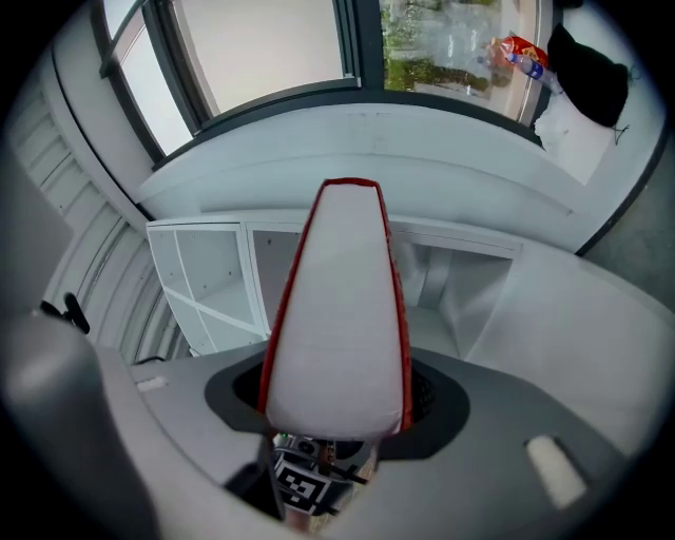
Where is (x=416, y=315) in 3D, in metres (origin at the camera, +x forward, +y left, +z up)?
(0.449, -0.240, -0.156)

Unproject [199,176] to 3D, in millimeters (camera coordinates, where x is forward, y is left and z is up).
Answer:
(477, 563, 361)

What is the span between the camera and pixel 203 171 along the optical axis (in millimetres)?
457

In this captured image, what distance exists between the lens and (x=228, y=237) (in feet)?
1.88

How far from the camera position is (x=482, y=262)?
0.27 m

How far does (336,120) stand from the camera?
289 mm

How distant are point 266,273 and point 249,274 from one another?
0.04 m

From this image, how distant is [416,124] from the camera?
0.26 m

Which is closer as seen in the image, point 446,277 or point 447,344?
point 447,344

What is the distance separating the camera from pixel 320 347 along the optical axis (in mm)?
69

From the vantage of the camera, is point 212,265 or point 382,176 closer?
point 382,176

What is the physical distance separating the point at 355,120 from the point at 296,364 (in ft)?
1.41

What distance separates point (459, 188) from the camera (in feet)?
1.03

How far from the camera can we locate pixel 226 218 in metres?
0.29

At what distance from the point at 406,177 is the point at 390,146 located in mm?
84

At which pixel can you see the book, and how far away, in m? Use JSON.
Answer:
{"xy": [339, 316], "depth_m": 0.078}

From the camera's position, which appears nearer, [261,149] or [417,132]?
[417,132]

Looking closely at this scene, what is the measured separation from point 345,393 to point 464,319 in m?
0.40
